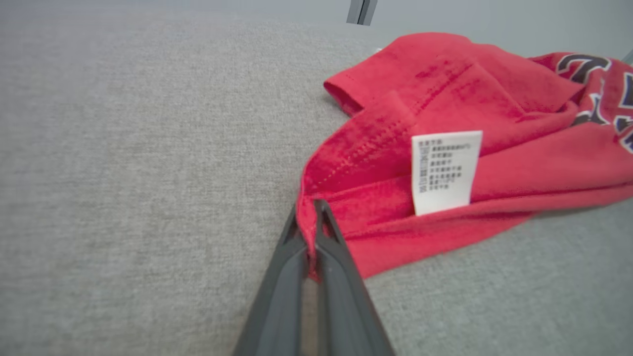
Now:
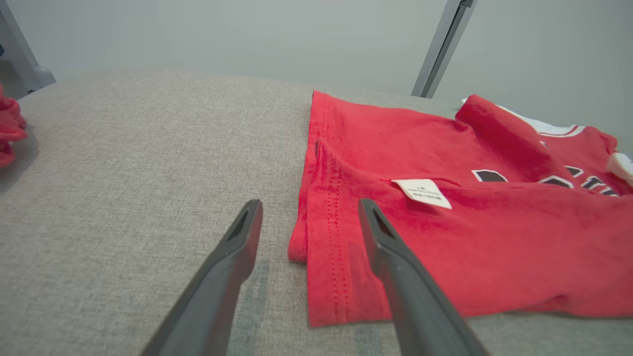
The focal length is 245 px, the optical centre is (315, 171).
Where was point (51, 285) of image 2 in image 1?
out of view
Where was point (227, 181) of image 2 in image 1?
[46, 127]
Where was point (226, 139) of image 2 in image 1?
[59, 72]
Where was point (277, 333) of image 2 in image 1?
[101, 343]
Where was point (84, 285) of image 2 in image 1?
out of view
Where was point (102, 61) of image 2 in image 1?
out of view
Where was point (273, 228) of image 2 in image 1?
[111, 185]
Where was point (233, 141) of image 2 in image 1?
[69, 73]
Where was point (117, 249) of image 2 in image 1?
out of view
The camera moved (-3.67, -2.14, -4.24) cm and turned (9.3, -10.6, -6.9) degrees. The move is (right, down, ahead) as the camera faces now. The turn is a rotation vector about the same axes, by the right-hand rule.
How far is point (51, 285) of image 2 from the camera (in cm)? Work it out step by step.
Same point in image 1: out of view, so can't triangulate
Estimated depth ≈ 11.1 cm
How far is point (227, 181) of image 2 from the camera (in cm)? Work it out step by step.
Same point in image 1: (46, 127)
Lens distortion: too large to triangulate
Estimated depth ≈ 17.0 cm
